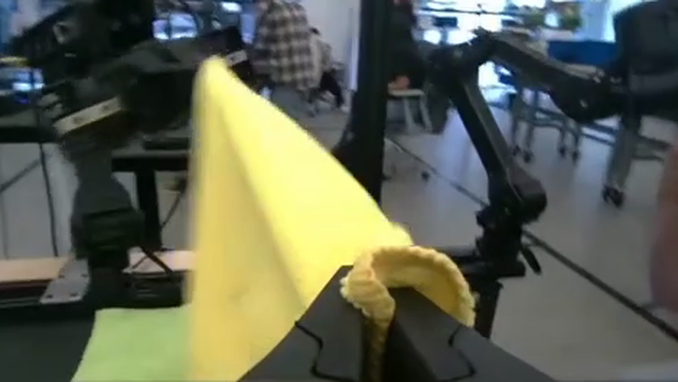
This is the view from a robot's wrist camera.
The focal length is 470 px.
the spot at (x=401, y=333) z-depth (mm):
74
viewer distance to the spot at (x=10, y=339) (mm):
553
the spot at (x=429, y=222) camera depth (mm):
3434
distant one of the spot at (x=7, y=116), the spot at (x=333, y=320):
spot at (x=7, y=116)
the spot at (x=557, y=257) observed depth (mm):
2888
